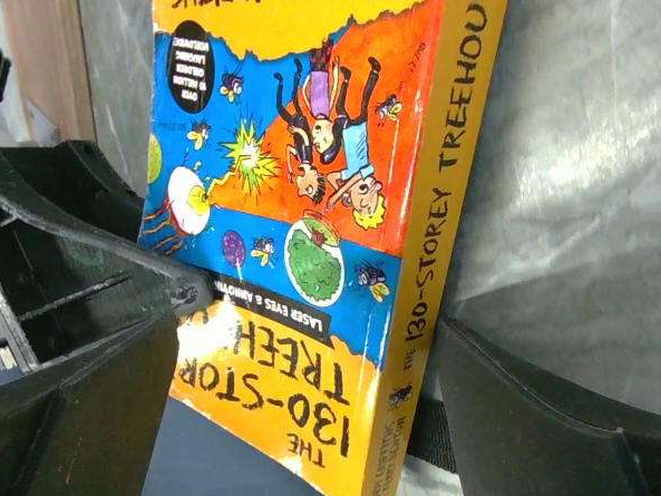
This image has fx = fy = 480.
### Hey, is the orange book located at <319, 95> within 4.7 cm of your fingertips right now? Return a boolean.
false

